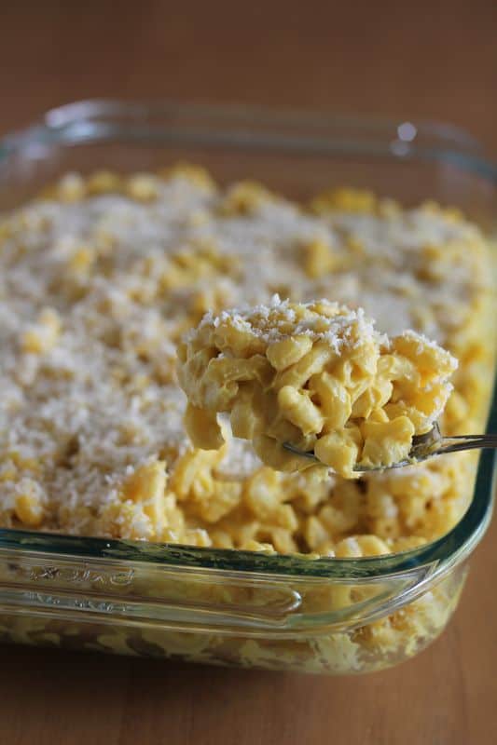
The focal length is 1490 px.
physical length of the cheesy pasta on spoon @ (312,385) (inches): 3.1
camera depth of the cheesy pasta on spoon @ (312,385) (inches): 17.2
